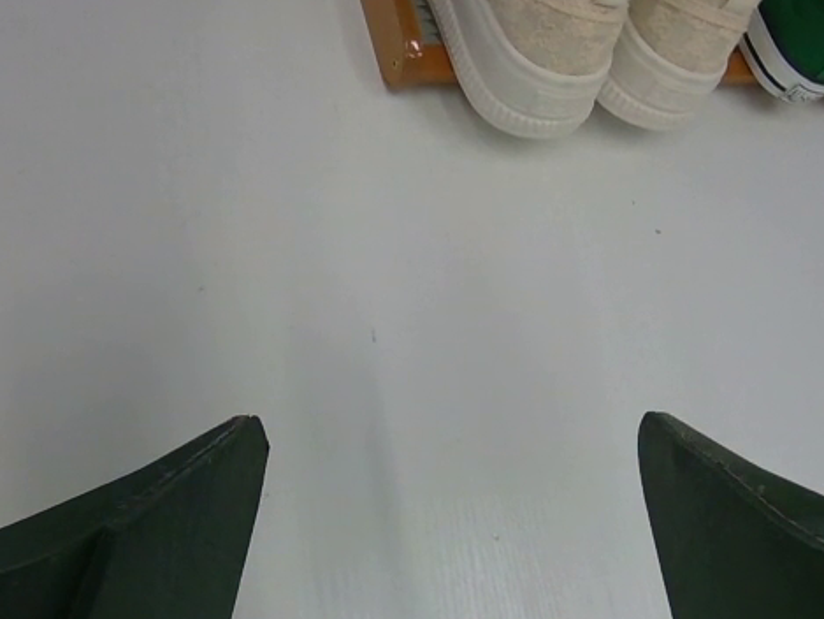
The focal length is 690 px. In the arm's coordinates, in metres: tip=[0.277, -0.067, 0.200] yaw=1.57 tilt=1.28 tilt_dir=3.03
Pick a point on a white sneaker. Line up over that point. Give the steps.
White sneaker: pixel (531, 27)
Spot straight below the gripper: (318, 531)
Offset right in the image ≈ 0.074 m
Offset up in the image ≈ 0.233 m
Image right, in the arm's axes = (cos(yaw), sin(yaw)) = (cos(1.57), sin(1.57)) = (0.001, 1.000)
Image up, in the arm's axes = (-sin(yaw), cos(yaw)) = (-1.000, 0.001)
Move = offset right × image right + offset up × image up = 0.074 × (0.001, 1.000) + 0.233 × (-1.000, 0.001) = (-0.233, 0.074) m
Goal = tip + move = (0.277, -0.067) + (-0.233, 0.074) = (0.044, 0.007) m
Length of the move = √((-0.233)² + 0.074²) = 0.244 m
Lined up before the move (within 0.02 m)? 0.244 ≥ 0.02, so no
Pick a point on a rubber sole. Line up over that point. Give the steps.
Rubber sole: pixel (527, 101)
Spot straight below the gripper: (318, 531)
Offset right in the image ≈ 0.086 m
Offset up in the image ≈ 0.216 m
Image right, in the arm's axes = (cos(yaw), sin(yaw)) = (cos(1.57), sin(1.57)) = (0.001, 1.000)
Image up, in the arm's axes = (-sin(yaw), cos(yaw)) = (-1.000, 0.001)
Move = offset right × image right + offset up × image up = 0.086 × (0.001, 1.000) + 0.216 × (-1.000, 0.001) = (-0.216, 0.086) m
Goal = tip + move = (0.277, -0.067) + (-0.216, 0.086) = (0.061, 0.019) m
Length of the move = √((-0.216)² + 0.086²) = 0.232 m
Lined up before the move (within 0.02 m)? 0.232 ≥ 0.02, so no
